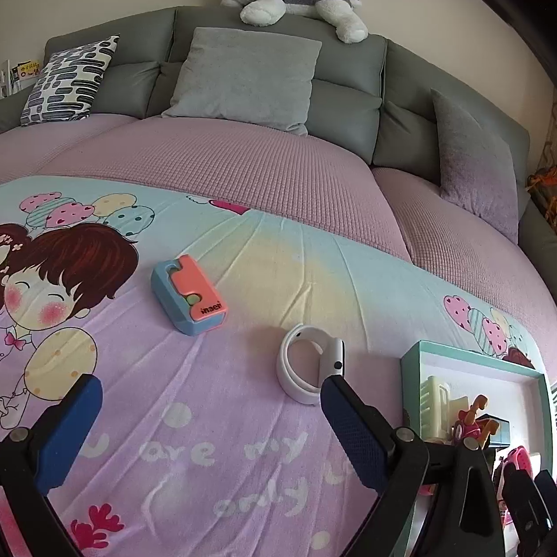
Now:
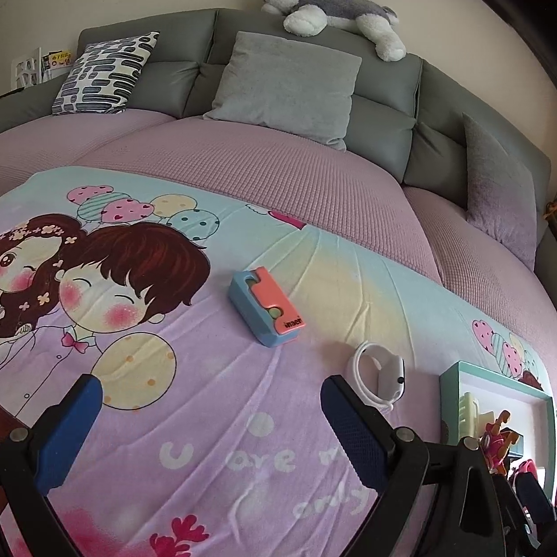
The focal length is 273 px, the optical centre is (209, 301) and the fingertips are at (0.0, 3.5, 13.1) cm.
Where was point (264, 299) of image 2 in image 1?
[183, 286]
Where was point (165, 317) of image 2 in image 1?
[90, 311]
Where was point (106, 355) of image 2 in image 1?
[39, 350]
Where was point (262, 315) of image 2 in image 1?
[179, 303]
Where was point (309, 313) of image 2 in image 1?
[238, 298]
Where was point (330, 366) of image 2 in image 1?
[259, 353]
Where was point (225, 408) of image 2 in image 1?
[140, 398]
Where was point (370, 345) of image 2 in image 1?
[305, 328]
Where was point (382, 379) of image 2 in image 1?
[322, 365]
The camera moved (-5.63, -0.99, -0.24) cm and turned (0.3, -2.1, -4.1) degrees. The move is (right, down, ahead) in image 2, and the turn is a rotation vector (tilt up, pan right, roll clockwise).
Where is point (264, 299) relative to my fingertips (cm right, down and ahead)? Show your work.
Same point in image 1: (183, 286)
Lens distortion: small
With the camera's turn undone = (183, 286) rotated by (-0.3, 2.1, 4.1) degrees = (194, 286)
Shift in x = 194 − 264 = -70 px
Pixels from centre = 194 − 209 = -15 px
Depth = (focal length × move right − pixels from centre × move ahead) ÷ shift = (273 × (-5.63) − (-15) × (-0.24)) ÷ (-70) = (-1536.99 − 3.6) ÷ (-70) = -1540.59 ÷ (-70) = 22.0 cm
Right of the camera = (x − centre x) × depth ÷ focal length = (264 − 209) × 22.0 ÷ 273 = 4.4 cm
Down from the camera = (y − centre y) × depth ÷ focal length = (299 − 301) × 22.0 ÷ 273 = -0.2 cm
Offset = (right, down, depth) − fingertips = (4.4, -0.2, 22.0) − (0.0, 3.5, 13.1) = (4.4, -3.7, 8.9) cm
Is that point where the fingertips would close? no
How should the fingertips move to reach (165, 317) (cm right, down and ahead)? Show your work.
Same point in image 1: (90, 311)
Lens distortion: too large to triangulate
Depth ≈ 21.9 cm
Right of the camera = (x − centre x) × depth ÷ focal length = (165 − 209) × 21.9 ÷ 273 = -3.5 cm
Down from the camera = (y − centre y) × depth ÷ focal length = (317 − 301) × 21.9 ÷ 273 = 1.3 cm
Offset = (right, down, depth) − fingertips = (-3.5, 1.3, 21.9) − (0.0, 3.5, 13.1) = (-3.5, -2.2, 8.8) cm
Is that point where the fingertips would close? no
